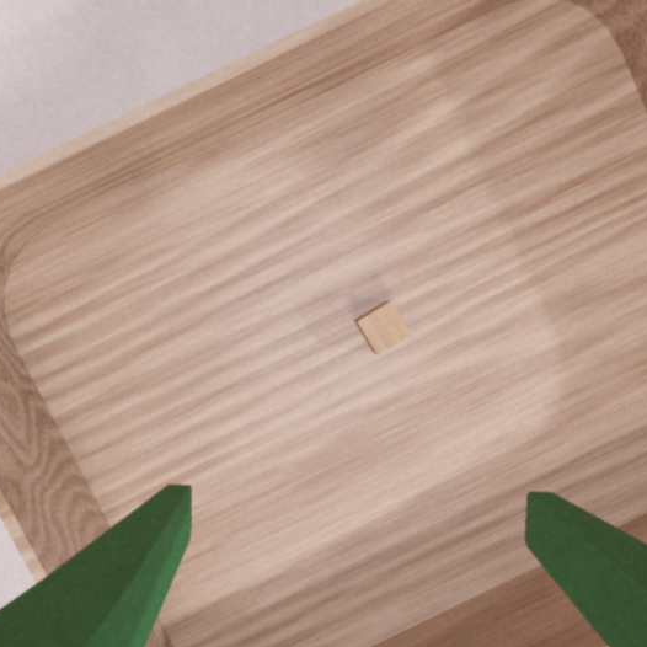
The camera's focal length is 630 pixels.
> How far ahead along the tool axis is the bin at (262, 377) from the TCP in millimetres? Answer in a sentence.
The approach depth from the fingertips to the bin at (262, 377) is about 131 mm.
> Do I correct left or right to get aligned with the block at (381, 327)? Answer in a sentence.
With respect to the fingers, the block at (381, 327) is located on the right.
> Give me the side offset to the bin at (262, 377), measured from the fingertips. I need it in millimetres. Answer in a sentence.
Measured sideways from the fingers, the position of the bin at (262, 377) is 32 mm left.
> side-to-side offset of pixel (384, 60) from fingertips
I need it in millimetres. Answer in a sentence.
To be in line with pixel (384, 60), the fingertips should slide 21 mm right.
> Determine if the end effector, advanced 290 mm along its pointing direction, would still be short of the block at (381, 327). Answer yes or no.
no
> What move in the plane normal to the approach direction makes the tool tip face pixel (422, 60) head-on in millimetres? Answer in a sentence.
The planar move that aligns the end effector with pixel (422, 60) is 38 mm right and 152 mm up.
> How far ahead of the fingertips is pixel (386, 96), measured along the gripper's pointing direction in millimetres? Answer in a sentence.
The fingertips would draw level with pixel (386, 96) after a forward move of 135 mm.
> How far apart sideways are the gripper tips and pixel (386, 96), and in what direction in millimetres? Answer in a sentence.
The arm's lateral step to align the jaws with pixel (386, 96) is 23 mm right.
